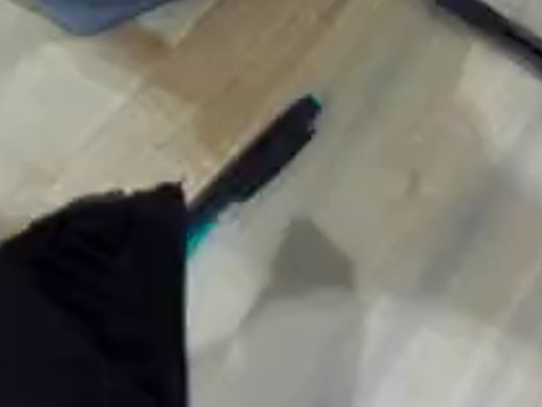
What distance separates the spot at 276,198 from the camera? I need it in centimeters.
Depth: 40.2 centimeters.
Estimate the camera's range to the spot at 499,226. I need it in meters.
It's roughly 0.441 meters from the lens.
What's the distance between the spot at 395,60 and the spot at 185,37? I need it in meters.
My estimate is 0.100 meters.
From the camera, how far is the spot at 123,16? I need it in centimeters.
37.4 centimeters from the camera.
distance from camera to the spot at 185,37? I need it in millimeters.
Around 395 millimeters.
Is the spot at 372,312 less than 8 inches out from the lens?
No
